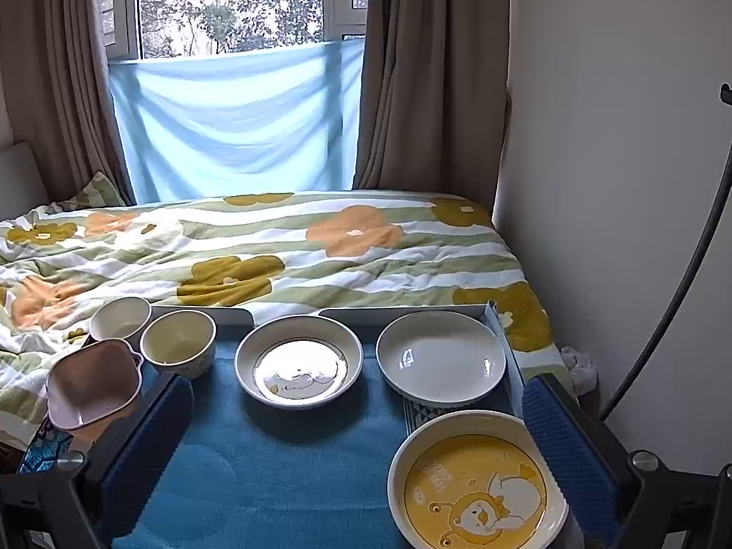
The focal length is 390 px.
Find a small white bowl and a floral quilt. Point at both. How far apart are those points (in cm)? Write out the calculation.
Small white bowl: pixel (300, 360), depth: about 52.8 cm
Floral quilt: pixel (29, 283), depth: about 89.1 cm
Gap across the image: about 93.7 cm
Depth gap = 89.1 - 52.8 = 36.3 cm
Distance = sqrt(gap across the image^2 + depth gap^2) = sqrt(93.7^2 + 36.3^2) = 100.5 cm
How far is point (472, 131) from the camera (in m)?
1.359
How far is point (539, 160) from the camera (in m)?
1.079
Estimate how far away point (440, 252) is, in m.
1.099
